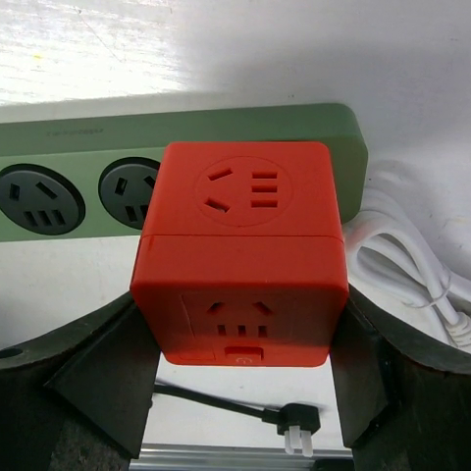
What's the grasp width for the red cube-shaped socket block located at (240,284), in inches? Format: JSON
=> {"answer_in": 2.2}
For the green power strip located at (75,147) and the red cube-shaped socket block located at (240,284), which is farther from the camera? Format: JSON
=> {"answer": "green power strip"}
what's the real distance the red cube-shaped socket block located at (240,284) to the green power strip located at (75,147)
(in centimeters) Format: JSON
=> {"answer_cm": 8.8}
